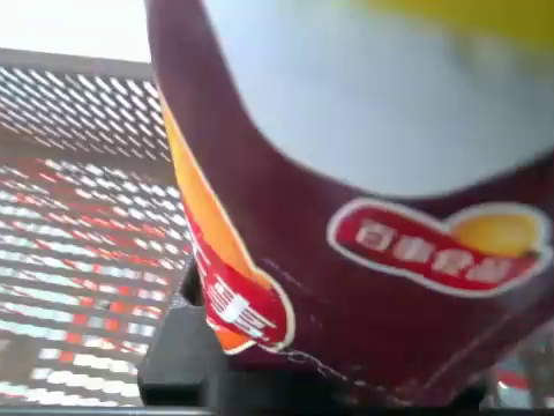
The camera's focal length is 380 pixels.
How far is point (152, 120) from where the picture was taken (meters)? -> 0.262 meters
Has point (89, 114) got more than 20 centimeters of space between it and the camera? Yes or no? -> yes
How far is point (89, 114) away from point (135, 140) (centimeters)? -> 3.5 centimeters
